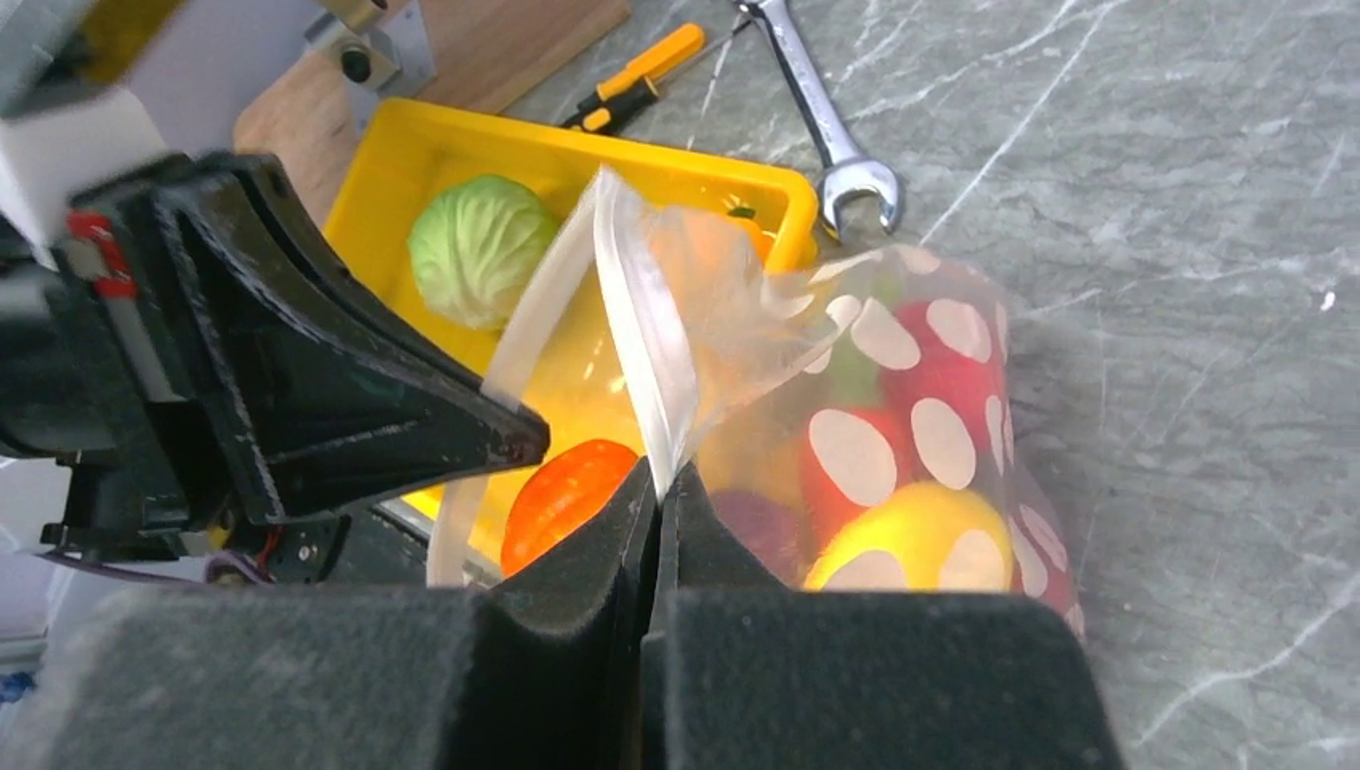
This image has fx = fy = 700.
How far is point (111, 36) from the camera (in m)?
0.164
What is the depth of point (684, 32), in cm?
46.2
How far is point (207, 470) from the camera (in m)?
0.193
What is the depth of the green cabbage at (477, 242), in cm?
43.4
